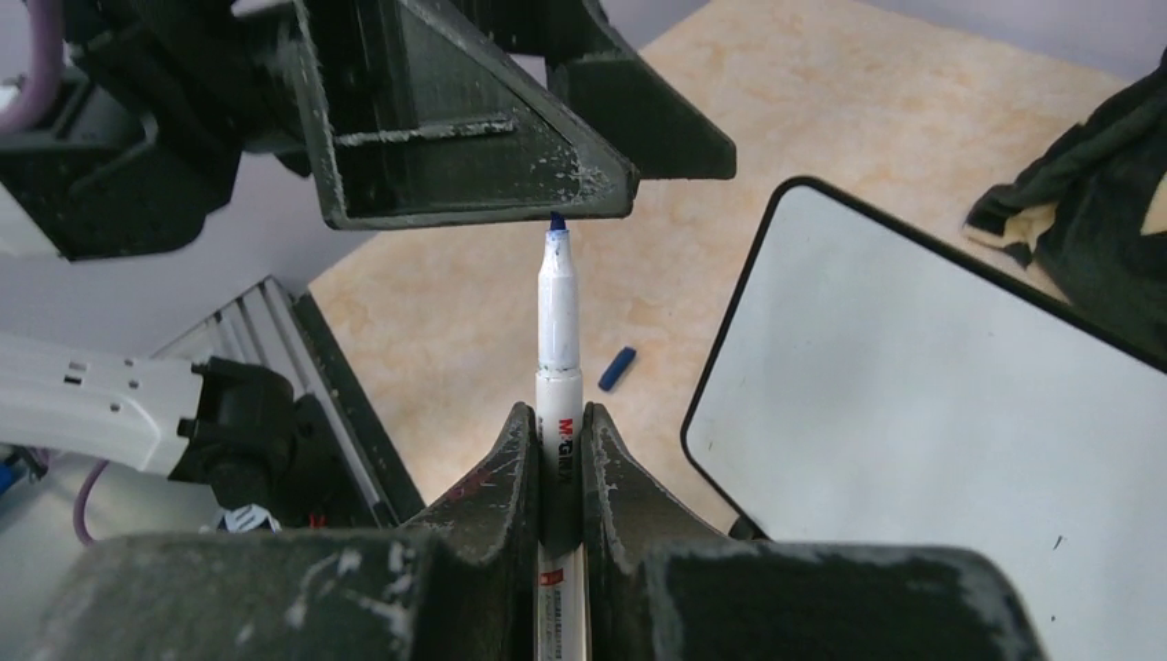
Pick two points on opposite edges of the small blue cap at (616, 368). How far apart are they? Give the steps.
Real size: about 4.2 cm
Edge pixels: (602, 389), (631, 349)
Size in pixels = sqrt((631 - 602)^2 + (389 - 349)^2) = 49 px
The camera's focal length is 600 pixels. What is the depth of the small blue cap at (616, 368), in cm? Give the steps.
Distance = focal length * real size / size in pixels = 600 * 4.2 / 49 = 51.4 cm
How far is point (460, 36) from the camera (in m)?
0.144
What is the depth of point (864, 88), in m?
0.604
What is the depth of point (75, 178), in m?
0.230
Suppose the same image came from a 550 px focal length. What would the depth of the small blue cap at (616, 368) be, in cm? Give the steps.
Distance = focal length * real size / size in pixels = 550 * 4.2 / 49 = 47.1 cm
